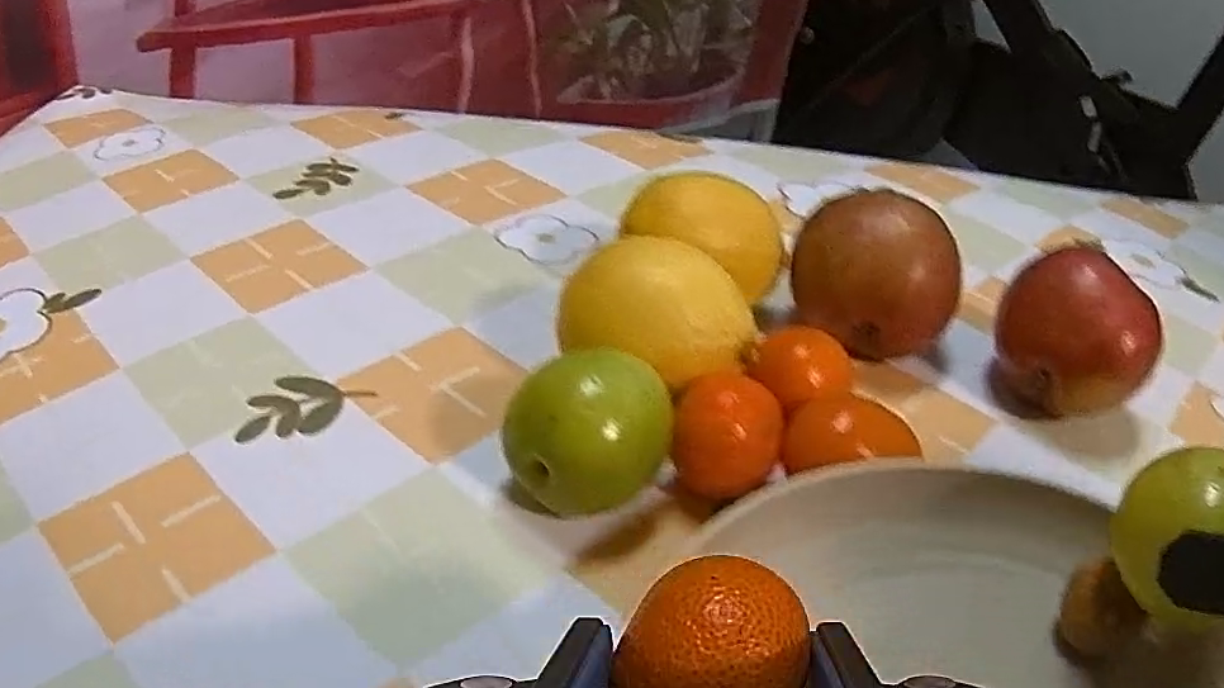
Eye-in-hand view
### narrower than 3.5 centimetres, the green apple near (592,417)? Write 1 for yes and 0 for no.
0

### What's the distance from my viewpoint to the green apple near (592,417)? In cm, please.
25.2

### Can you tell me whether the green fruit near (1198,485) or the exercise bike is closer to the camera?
green fruit

